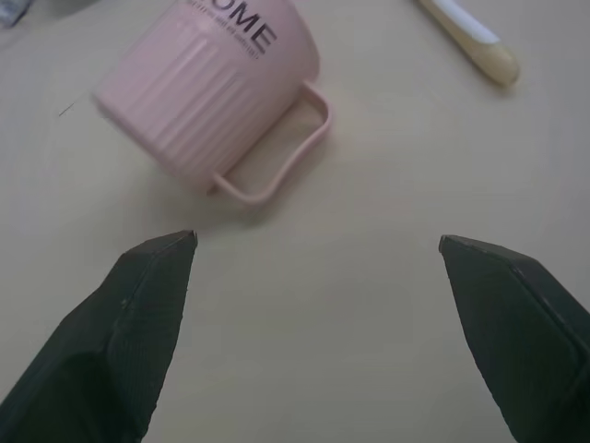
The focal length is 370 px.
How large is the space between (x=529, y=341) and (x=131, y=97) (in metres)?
0.175

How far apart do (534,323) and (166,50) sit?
175mm

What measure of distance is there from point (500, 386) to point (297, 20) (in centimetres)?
16.8

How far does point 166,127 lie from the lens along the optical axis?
0.552 ft

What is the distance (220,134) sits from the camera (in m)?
0.177

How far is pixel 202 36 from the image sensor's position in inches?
6.41

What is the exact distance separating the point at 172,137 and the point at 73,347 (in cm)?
13.1

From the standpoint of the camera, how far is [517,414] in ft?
0.219

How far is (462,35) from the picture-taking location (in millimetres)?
213

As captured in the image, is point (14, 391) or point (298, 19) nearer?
point (14, 391)

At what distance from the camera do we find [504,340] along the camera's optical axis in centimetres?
7.0

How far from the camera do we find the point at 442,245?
0.338ft

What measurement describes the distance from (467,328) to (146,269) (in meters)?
0.073

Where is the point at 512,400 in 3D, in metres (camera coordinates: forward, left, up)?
(0.068, -0.042, -0.034)

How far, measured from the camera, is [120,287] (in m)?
0.065

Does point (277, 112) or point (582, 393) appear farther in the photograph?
point (277, 112)

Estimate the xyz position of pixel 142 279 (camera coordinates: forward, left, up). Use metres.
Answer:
(0.067, 0.028, -0.010)

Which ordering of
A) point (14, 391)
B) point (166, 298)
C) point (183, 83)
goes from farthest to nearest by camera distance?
point (183, 83), point (166, 298), point (14, 391)

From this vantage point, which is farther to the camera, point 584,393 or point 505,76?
point 505,76

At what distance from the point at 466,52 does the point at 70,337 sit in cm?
23.7

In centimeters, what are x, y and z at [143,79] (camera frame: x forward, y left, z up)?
(16.7, 7.0, 6.7)

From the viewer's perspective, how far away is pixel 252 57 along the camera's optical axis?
0.549 ft

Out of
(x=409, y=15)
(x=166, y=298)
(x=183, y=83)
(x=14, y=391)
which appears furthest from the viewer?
(x=409, y=15)
